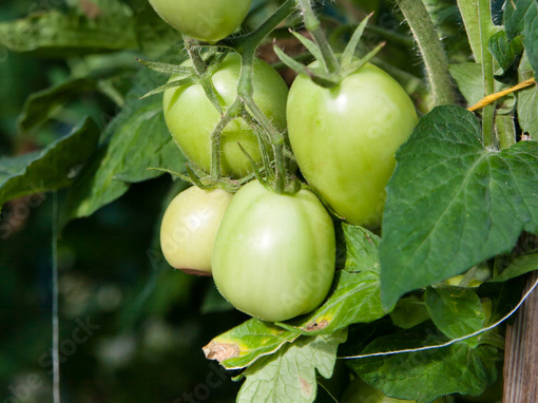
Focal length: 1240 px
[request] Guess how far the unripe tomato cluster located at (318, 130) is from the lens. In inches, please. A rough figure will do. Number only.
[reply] 20
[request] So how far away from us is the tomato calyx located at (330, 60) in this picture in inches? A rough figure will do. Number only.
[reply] 20
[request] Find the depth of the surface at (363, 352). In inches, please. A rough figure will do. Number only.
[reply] 22
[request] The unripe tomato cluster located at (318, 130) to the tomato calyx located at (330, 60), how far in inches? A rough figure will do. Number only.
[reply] 1
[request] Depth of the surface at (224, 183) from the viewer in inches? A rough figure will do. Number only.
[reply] 22
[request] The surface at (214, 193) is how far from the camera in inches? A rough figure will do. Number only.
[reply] 23
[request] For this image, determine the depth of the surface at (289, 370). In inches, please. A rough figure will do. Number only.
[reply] 22
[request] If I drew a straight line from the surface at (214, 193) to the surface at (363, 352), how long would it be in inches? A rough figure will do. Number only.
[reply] 4
